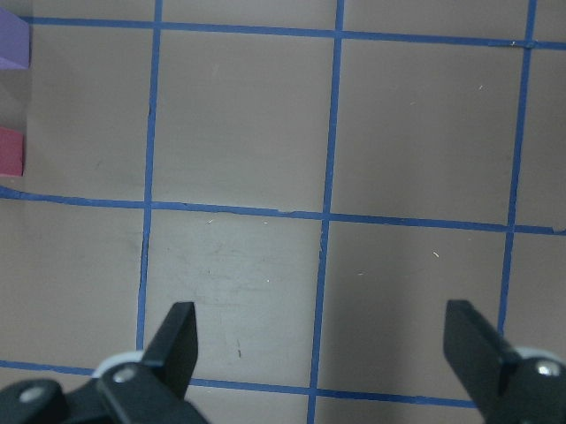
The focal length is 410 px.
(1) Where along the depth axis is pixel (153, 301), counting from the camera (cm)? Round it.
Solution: 56 centimetres.
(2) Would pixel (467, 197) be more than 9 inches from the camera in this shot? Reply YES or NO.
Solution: YES.
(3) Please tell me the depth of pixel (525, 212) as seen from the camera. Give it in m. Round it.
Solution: 0.53 metres.
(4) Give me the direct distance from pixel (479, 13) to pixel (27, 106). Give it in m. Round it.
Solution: 0.61 metres.
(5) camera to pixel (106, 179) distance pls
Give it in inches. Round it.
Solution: 22 inches.
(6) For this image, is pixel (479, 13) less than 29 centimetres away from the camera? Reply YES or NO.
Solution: NO.
